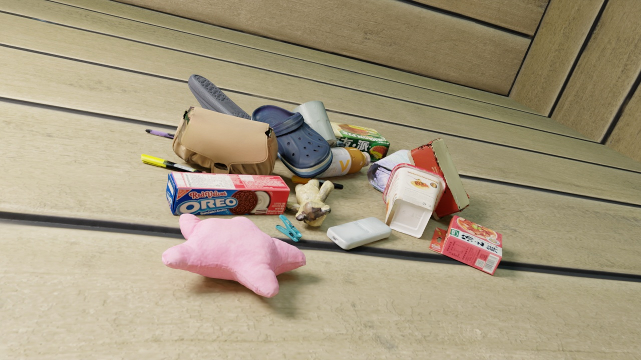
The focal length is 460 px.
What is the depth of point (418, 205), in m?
0.884
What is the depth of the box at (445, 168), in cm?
102.5
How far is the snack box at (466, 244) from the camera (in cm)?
90.8
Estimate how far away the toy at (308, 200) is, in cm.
88.0
